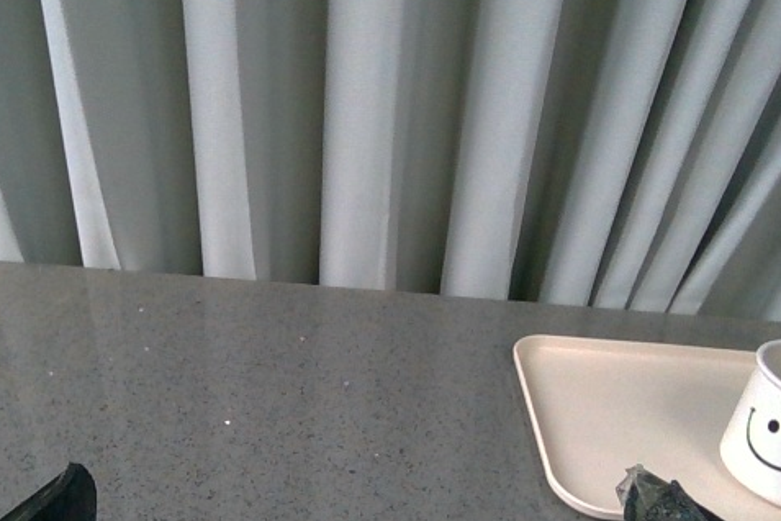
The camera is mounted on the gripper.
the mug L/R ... right
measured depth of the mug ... 41.3cm
